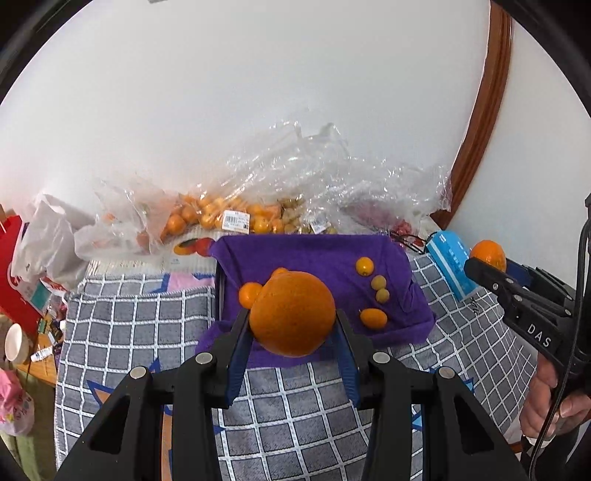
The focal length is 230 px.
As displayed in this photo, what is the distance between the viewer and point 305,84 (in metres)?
0.342

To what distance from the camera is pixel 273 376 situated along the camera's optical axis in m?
0.262

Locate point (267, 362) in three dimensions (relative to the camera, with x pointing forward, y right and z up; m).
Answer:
(0.259, -0.030, -0.130)

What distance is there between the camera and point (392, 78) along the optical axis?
0.342 m

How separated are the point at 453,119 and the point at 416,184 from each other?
1.139 feet

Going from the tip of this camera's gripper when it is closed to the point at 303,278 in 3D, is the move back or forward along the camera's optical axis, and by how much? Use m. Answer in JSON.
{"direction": "back", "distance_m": 0.023}

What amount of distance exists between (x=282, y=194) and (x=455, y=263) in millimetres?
390

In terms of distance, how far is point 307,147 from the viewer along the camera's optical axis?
1.343ft

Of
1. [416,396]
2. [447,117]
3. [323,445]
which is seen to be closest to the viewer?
[416,396]

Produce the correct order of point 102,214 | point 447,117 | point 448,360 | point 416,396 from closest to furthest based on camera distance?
1. point 416,396
2. point 102,214
3. point 448,360
4. point 447,117

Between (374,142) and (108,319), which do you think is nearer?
(108,319)

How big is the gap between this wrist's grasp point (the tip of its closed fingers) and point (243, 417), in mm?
186

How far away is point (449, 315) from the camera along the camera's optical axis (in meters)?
0.347

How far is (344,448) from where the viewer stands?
196 mm

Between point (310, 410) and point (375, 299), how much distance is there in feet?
0.681

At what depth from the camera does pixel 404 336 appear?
0.294 metres

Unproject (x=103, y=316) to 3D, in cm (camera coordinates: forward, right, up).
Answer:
(25.7, -29.6, -9.4)

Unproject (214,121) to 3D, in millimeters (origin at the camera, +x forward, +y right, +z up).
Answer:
(361, -148, 257)

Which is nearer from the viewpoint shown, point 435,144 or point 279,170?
point 279,170

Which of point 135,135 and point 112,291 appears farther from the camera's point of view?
point 135,135

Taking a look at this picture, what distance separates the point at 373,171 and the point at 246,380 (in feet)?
1.185

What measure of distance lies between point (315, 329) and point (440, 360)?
33.1 centimetres

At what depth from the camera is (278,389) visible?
25.2 centimetres

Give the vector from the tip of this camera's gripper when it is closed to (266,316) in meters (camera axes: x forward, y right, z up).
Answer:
(-0.032, -0.011, 0.008)

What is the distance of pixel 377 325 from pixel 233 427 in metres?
0.240

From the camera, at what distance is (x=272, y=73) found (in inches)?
12.41

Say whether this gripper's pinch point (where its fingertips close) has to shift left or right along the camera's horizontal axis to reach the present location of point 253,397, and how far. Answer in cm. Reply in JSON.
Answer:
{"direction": "left", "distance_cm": 4.6}
